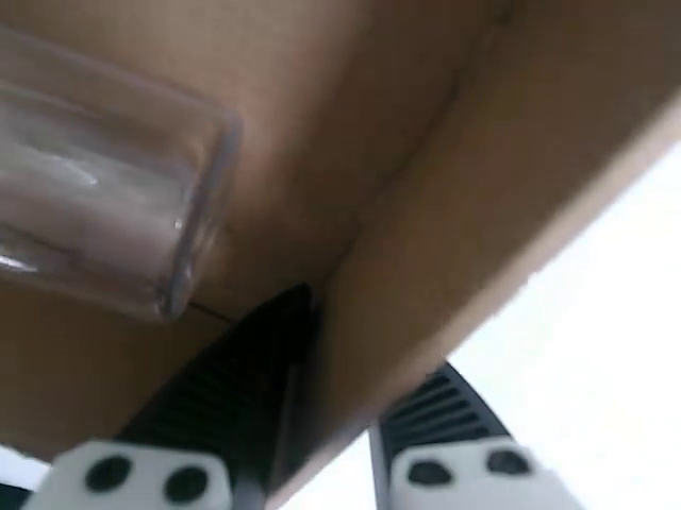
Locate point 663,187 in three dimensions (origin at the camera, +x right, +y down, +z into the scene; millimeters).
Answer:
(78, -17, 120)

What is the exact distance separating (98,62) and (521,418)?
175mm

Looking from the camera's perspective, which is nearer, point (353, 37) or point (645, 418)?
point (353, 37)

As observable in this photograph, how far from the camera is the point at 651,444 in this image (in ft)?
0.597

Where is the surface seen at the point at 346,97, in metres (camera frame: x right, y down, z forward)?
(-0.001, -0.037, 0.111)

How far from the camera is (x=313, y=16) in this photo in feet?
0.326

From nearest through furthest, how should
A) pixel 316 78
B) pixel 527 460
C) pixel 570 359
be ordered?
pixel 527 460
pixel 316 78
pixel 570 359

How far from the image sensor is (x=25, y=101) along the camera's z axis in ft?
0.369

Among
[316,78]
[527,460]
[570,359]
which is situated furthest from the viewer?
[570,359]

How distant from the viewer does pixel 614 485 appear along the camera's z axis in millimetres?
201

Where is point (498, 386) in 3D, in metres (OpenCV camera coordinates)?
(0.053, 0.046, 0.171)

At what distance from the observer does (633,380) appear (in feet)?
0.532

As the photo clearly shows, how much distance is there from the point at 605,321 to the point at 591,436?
0.060 metres

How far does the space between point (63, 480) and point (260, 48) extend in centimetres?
8.8

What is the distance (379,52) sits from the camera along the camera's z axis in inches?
4.08

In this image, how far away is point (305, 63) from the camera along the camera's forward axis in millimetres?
106

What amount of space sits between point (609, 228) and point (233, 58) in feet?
0.342

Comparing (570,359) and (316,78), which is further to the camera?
(570,359)

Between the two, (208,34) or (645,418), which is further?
(645,418)

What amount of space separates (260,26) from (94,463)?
0.286 ft

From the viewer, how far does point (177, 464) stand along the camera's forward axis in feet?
0.243

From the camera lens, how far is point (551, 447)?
189 millimetres
